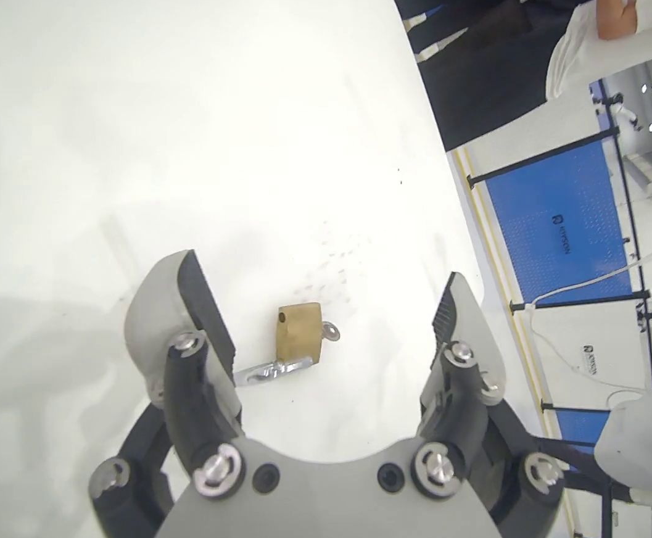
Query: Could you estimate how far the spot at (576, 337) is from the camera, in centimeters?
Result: Somewhere near 295.7 cm.
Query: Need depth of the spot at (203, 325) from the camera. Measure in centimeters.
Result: Estimated at 8.9 cm.
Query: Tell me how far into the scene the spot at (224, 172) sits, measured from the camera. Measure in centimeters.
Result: Depth: 20.2 cm.
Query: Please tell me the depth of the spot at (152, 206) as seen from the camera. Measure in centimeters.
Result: Its depth is about 16.6 cm.
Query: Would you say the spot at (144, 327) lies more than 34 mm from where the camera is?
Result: Yes
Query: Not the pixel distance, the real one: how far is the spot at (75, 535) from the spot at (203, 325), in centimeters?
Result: I'd say 13.0 cm.
